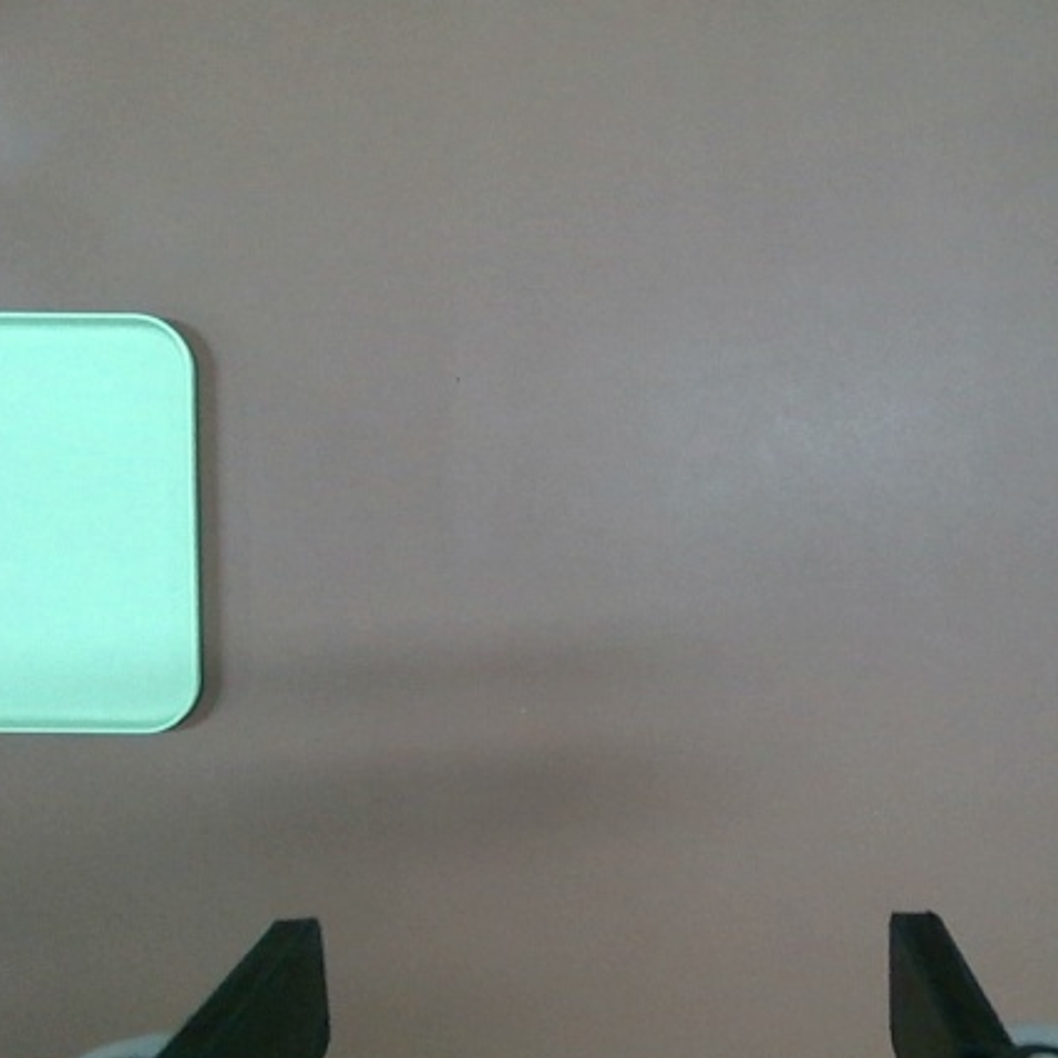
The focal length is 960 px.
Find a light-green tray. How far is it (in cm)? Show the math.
Location: (33, 438)
Opposite edges: (36, 316), (36, 731)
Span in pixels = 731 - 316 = 415 px
Actual span ≈ 26.5 cm
Depth = focal length × actual span / span in pixels = 960 × 26.5 / 415 = 61.3 cm
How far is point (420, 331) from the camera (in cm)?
60.7
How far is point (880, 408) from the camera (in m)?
0.611
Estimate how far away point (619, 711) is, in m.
0.621
